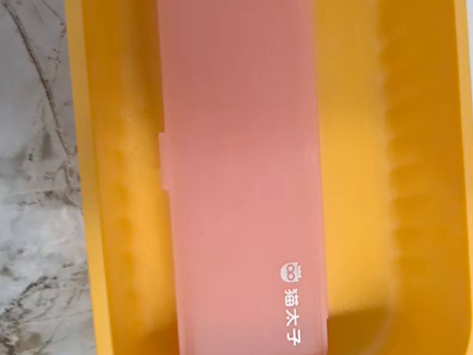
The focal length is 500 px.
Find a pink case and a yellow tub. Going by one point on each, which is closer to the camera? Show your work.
Pink case: pixel (239, 158), depth ≈ 23.5 cm
Yellow tub: pixel (81, 82), depth ≈ 17.9 cm
Compare the depths: 17.9 < 23.5
Closer to the camera: yellow tub
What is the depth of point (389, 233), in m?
0.278
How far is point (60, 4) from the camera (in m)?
0.236
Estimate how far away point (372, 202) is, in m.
0.276
